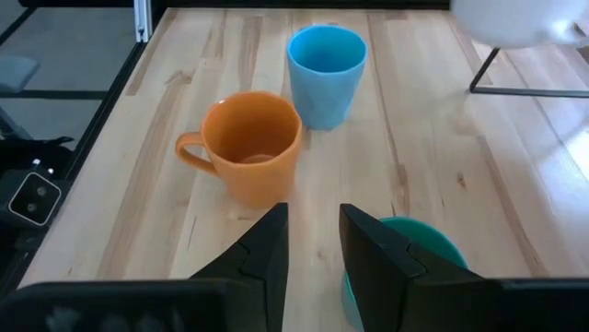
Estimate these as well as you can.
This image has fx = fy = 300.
If you rotated the image a half turn, which side of the white mug at (506, 23) would the orange mug at (250, 134) be on, left or right?
=> right
Reading the camera's view from left to right, is the gripper reached after the teal cup at (416, 230)?
=> no
To give the orange mug at (250, 134) more sideways clearance from the white mug at (506, 23), which way should the orange mug at (250, 134) be slid in the image, left or right?
=> left
Which way, right or left, would I slide the gripper in a photo edit to move it toward the teal cup at (416, 230)?
=> right
